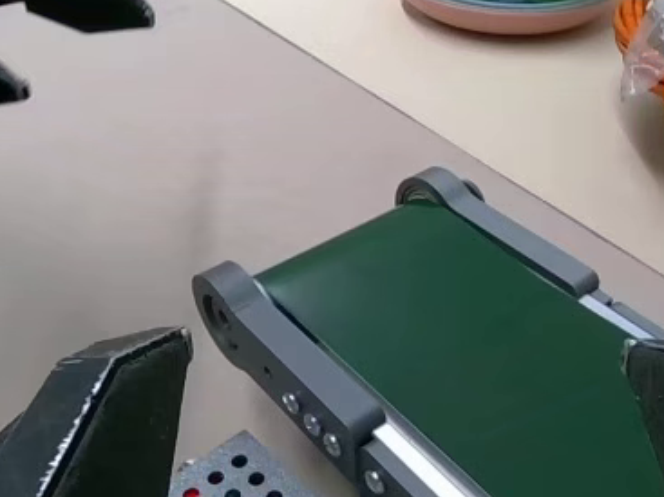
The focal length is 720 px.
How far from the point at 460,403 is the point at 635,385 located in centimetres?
11.3

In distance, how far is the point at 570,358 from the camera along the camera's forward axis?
22.0 cm

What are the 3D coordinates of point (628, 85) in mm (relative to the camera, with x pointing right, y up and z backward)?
(156, 85, -378)

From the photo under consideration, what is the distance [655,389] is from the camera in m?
0.09

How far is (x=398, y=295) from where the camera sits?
9.79 inches

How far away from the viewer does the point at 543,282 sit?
25.0 centimetres

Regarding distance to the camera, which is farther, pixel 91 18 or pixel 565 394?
pixel 91 18

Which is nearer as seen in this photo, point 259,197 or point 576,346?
point 576,346

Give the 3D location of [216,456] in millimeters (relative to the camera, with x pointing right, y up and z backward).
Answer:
(-39, -70, -238)

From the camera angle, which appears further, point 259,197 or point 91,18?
point 259,197

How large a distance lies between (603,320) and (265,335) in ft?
0.37

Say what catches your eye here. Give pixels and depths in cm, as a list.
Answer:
- belt (496, 373): 21.7 cm

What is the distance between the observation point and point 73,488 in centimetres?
6.1

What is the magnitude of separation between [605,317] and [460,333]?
5.0cm

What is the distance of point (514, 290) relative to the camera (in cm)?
24.8

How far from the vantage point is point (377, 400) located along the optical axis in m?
0.21

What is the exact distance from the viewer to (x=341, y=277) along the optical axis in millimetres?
259
